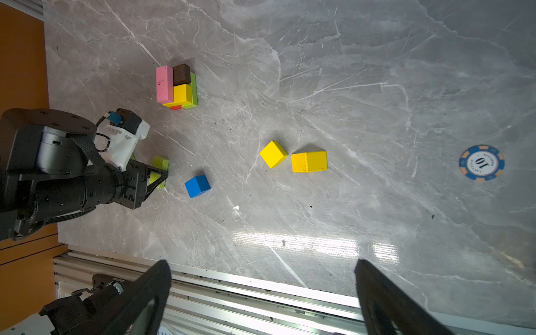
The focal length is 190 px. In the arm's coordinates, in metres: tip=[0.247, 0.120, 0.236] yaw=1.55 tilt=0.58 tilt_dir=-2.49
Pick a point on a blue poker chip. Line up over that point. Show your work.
Blue poker chip: at (483, 159)
Where the gripper would land: (312, 192)
Error right in the picture: about 0.200 m
Error up in the picture: about 0.050 m
Picture right, in the arm's axes = (cos(yaw), sin(yaw)) = (cos(1.55), sin(1.55)) = (0.021, 1.000)
Picture up, in the arm's axes = (-sin(yaw), cos(yaw)) = (-1.000, 0.021)
Move = error right * picture right + error up * picture up = 0.200 * (0.021, 1.000) + 0.050 * (-1.000, 0.021) = (-0.046, 0.201) m
Target = tip + move = (0.247, 0.120) + (-0.046, 0.201) = (0.201, 0.321) m
Length of the move = sqrt((-0.046)^2 + 0.201^2) = 0.206 m
Lined up to begin with (within 0.02 m)? 0.206 >= 0.02, so no
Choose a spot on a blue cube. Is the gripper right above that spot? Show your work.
Blue cube: at (198, 186)
Where the gripper would land: (312, 192)
Error right in the picture: about -0.202 m
Error up in the picture: about 0.004 m
Picture right, in the arm's axes = (cos(yaw), sin(yaw)) = (cos(1.55), sin(1.55)) = (0.021, 1.000)
Picture up, in the arm's axes = (-sin(yaw), cos(yaw)) = (-1.000, 0.021)
Move = error right * picture right + error up * picture up = -0.202 * (0.021, 1.000) + 0.004 * (-1.000, 0.021) = (-0.008, -0.202) m
Target = tip + move = (0.247, 0.120) + (-0.008, -0.202) = (0.239, -0.082) m
Length of the move = sqrt((-0.008)^2 + (-0.202)^2) = 0.202 m
Lined up (within 0.02 m)? 0.202 >= 0.02, so no
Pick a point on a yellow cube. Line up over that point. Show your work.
Yellow cube: at (274, 154)
Where the gripper would land: (312, 192)
Error right in the picture: about -0.054 m
Error up in the picture: about 0.059 m
Picture right, in the arm's axes = (cos(yaw), sin(yaw)) = (cos(1.55), sin(1.55)) = (0.021, 1.000)
Picture up, in the arm's axes = (-sin(yaw), cos(yaw)) = (-1.000, 0.021)
Move = error right * picture right + error up * picture up = -0.054 * (0.021, 1.000) + 0.059 * (-1.000, 0.021) = (-0.060, -0.053) m
Target = tip + move = (0.247, 0.120) + (-0.060, -0.053) = (0.187, 0.067) m
Length of the move = sqrt((-0.060)^2 + (-0.053)^2) = 0.080 m
Lined up to begin with (within 0.02 m)? 0.080 >= 0.02, so no
